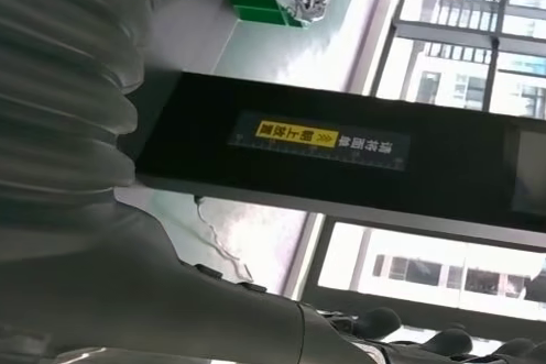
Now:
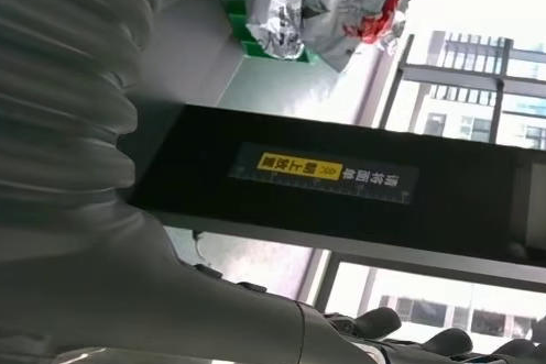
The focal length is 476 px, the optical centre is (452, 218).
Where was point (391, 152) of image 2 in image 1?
[385, 120]
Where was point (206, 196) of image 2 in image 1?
[207, 163]
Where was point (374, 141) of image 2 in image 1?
[369, 109]
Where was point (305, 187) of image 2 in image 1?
[302, 154]
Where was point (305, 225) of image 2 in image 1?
[302, 191]
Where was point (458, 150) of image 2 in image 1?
[450, 118]
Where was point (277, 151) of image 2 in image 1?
[275, 118]
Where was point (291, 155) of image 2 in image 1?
[288, 123]
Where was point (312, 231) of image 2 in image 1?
[308, 196]
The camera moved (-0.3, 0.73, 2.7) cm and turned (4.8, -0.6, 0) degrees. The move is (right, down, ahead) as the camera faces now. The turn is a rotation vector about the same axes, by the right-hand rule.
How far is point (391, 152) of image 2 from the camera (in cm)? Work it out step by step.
Match in image 1: (385, 120)
Lens distortion: small
Corrected for the turn = (385, 120) rotated by (-4.8, 0.6, 0) degrees = (391, 161)
Disparity in y = 161 - 152 = 9 px, too small to triangulate
Estimated depth ≈ 57.6 cm
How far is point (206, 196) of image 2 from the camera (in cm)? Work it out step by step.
Match in image 1: (207, 163)
Lens distortion: small
Corrected for the turn = (207, 163) rotated by (-4.8, 0.6, 0) degrees = (215, 203)
Disparity in x = 215 - 206 = 9 px, too small to triangulate
Estimated depth ≈ 54.8 cm
